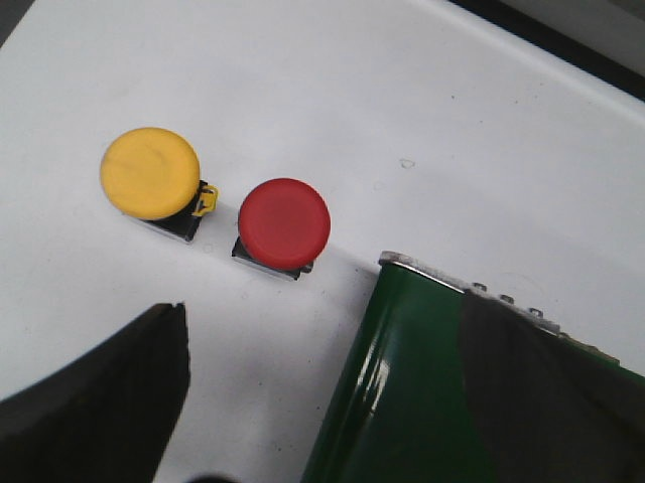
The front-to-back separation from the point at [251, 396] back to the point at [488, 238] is 41 mm.
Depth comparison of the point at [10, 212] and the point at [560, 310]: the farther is the point at [560, 310].
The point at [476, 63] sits 326 mm from the camera.
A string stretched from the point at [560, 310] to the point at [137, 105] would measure 273 mm.
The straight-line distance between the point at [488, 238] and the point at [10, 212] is 264 mm.
